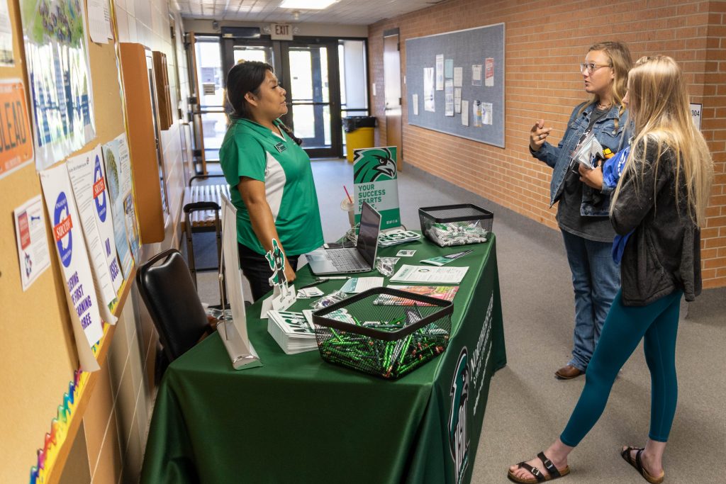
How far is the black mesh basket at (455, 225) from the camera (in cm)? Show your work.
Edge pixels: (420, 228), (493, 222)
Physical span ≈ 34.1 cm
Span in the image = sqrt((493 - 420)^2 + (228 - 222)^2) = 73 px
Focal length ≈ 620 px
Depth = focal length * physical span / span in the image = 620 * 34.1 / 73 = 289.6 cm
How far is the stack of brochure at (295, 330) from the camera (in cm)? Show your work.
Edge pixels: (268, 332), (315, 332)
Physical span ≈ 14.1 cm
Span in the image = 315 - 268 = 47 px
Depth = focal length * physical span / span in the image = 620 * 14.1 / 47 = 186.0 cm
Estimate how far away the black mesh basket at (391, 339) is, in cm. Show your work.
Edge pixels: (312, 315), (449, 343)
Physical span ≈ 38.7 cm
Span in the image = sqrt((449 - 312)^2 + (343 - 315)^2) = 140 px
Depth = focal length * physical span / span in the image = 620 * 38.7 / 140 = 171.4 cm
